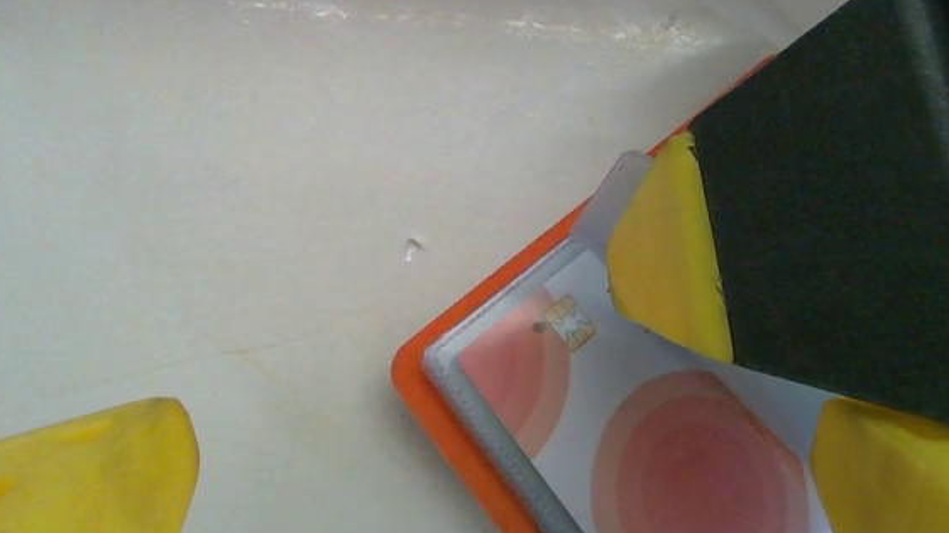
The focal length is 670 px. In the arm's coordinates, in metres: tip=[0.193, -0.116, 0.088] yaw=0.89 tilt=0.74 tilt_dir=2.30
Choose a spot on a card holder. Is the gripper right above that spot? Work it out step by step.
Card holder: at (411, 374)
Where the gripper would land: (463, 408)
Gap right in the image: about -0.013 m
Gap up in the image: about 0.008 m
Image right, in the arm's axes = (cos(yaw), sin(yaw)) = (cos(0.89), sin(0.89)) = (0.629, 0.777)
Image up, in the arm's axes = (-sin(yaw), cos(yaw)) = (-0.777, 0.629)
Move = gap right * image right + gap up * image up = -0.013 * (0.629, 0.777) + 0.008 * (-0.777, 0.629) = (-0.014, -0.005) m
Goal = tip + move = (0.193, -0.116) + (-0.014, -0.005) = (0.179, -0.121) m
Distance to move = sqrt((-0.014)^2 + (-0.005)^2) = 0.015 m
Lined up (within 0.02 m)? 0.015 < 0.02, so yes
